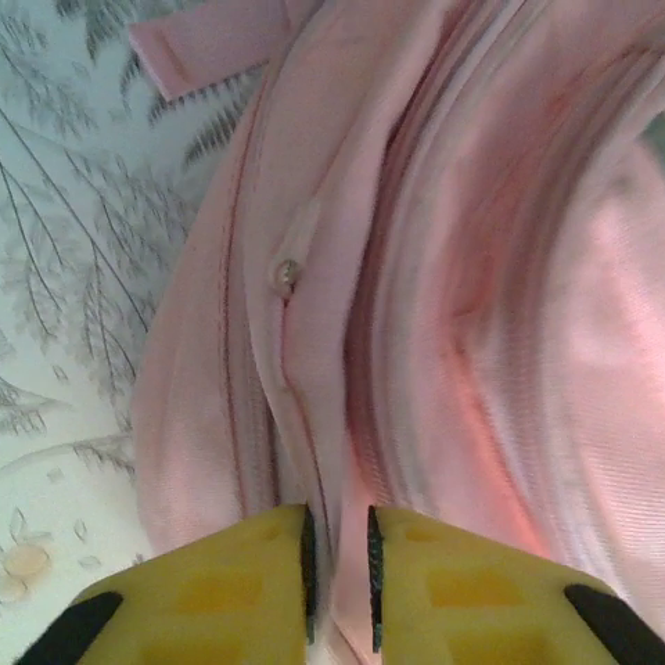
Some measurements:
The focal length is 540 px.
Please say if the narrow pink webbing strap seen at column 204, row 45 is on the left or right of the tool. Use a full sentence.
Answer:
To grasp the narrow pink webbing strap seen at column 204, row 45, the jaws have to slide left.
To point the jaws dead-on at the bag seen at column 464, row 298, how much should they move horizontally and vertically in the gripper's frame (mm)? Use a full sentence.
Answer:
The alignment correction needed for the bag seen at column 464, row 298 in the gripper's frame is 26 mm to the right and 29 mm up.
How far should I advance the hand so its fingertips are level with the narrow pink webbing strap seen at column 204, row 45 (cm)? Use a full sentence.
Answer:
The forward offset of the narrow pink webbing strap seen at column 204, row 45 from the gripper's fingertips along the approach axis is 15.0 cm.
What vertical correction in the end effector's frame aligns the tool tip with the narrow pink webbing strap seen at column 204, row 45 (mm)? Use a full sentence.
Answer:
The gripper's vertical error to the narrow pink webbing strap seen at column 204, row 45, expressed in its own frame, is 81 mm up.
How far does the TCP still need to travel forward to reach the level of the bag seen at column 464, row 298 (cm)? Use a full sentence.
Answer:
Along where the gripper points, the separation between its tips and the bag seen at column 464, row 298 is 3.6 cm.
